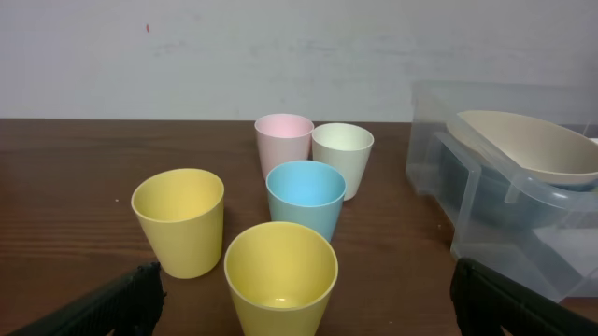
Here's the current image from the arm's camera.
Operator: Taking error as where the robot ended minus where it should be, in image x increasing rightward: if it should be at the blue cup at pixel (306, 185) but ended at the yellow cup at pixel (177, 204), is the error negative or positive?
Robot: Negative.
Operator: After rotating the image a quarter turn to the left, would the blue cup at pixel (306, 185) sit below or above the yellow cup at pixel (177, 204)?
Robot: Above.
